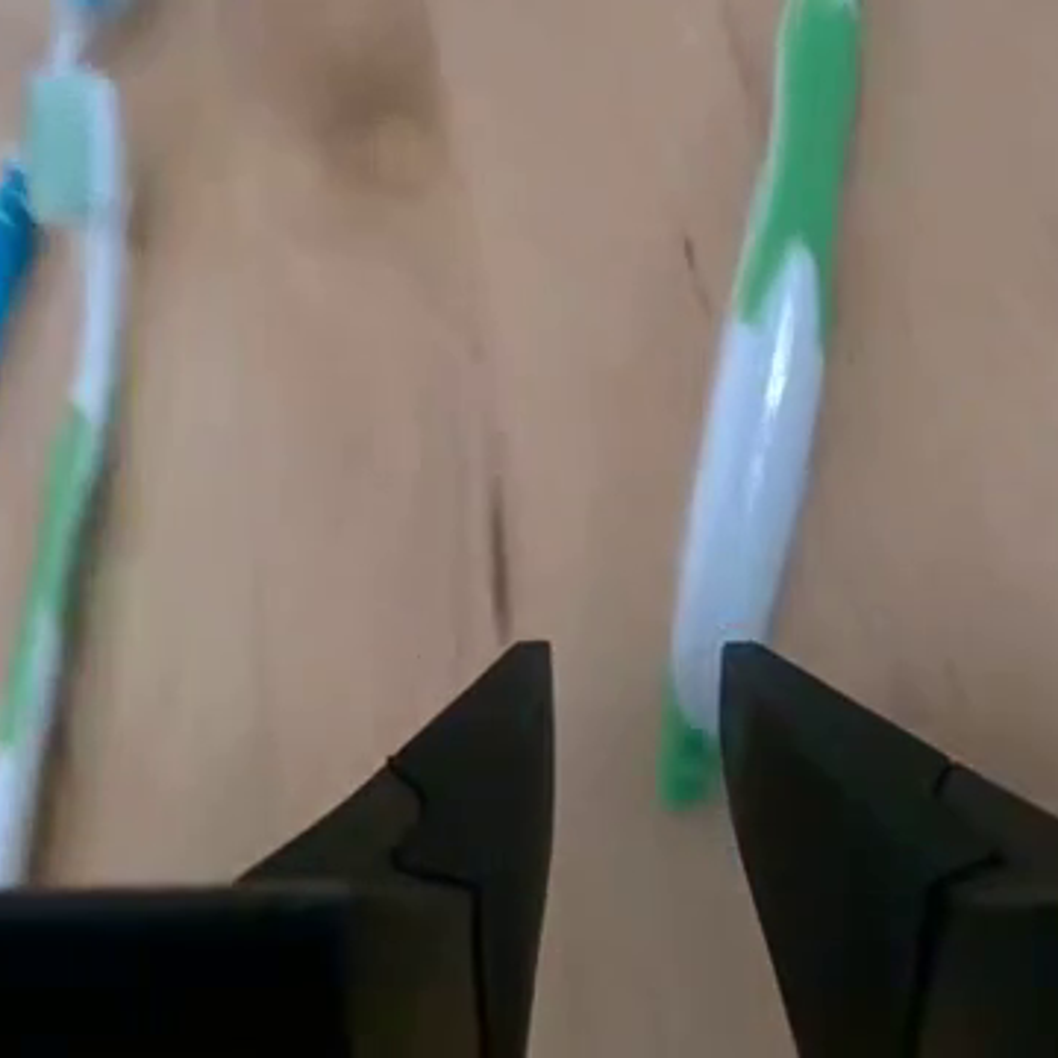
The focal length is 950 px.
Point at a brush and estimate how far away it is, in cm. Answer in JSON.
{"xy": [753, 442], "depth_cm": 12.2}
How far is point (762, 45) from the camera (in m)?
0.140
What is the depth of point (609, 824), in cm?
12.5
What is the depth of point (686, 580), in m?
0.122
